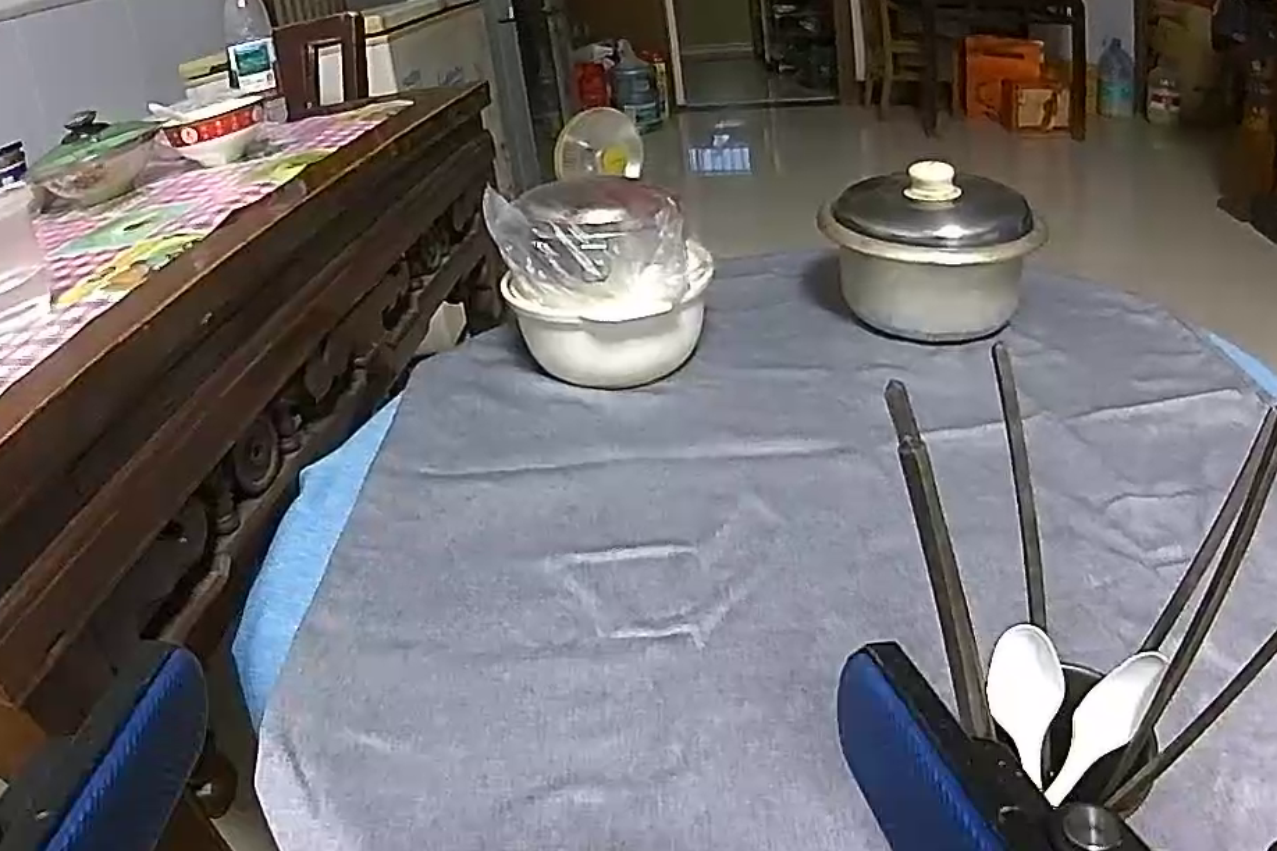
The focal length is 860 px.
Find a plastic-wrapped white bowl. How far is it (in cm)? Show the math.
Position in the image: (589, 351)
Opposite edges: (523, 338), (703, 311)
Span in the image = sqrt((703 - 523)^2 + (338 - 311)^2) = 182 px
Actual span: about 15.2 cm
Distance from the camera = focal length * actual span / span in the image = 860 * 15.2 / 182 = 71.8 cm
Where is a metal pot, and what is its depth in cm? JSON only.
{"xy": [929, 244], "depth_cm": 64.0}
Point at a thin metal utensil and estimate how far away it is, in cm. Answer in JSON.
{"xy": [1130, 790], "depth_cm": 22.4}
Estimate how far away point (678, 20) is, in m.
4.659
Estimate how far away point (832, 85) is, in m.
4.398
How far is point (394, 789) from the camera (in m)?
0.398
